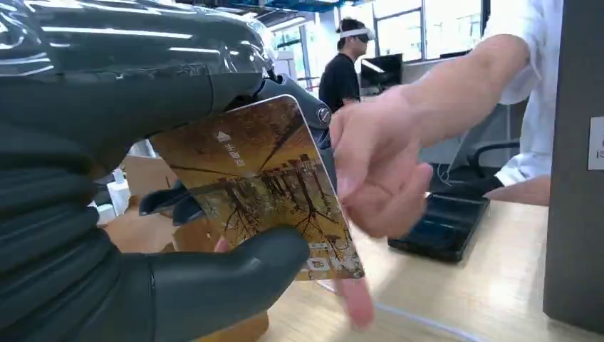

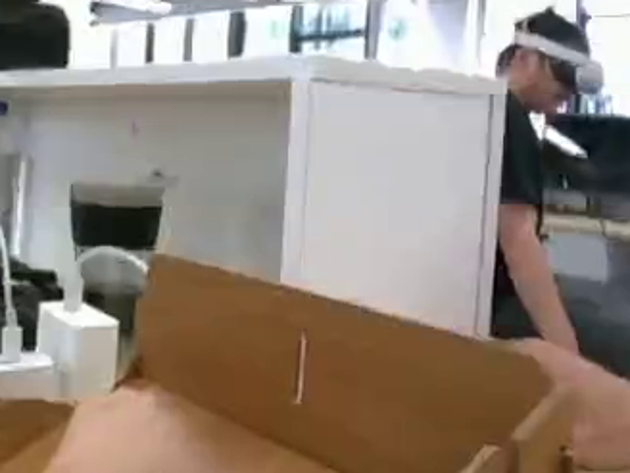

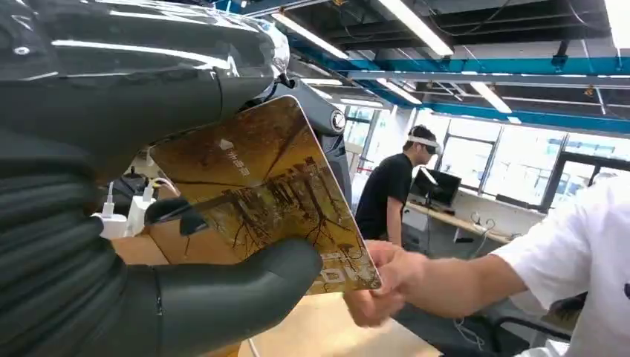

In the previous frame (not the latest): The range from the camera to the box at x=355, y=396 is 32 centimetres.
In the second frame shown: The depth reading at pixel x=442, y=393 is 30 centimetres.
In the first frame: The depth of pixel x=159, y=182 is 29 centimetres.
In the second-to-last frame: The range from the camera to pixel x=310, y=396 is 33 centimetres.
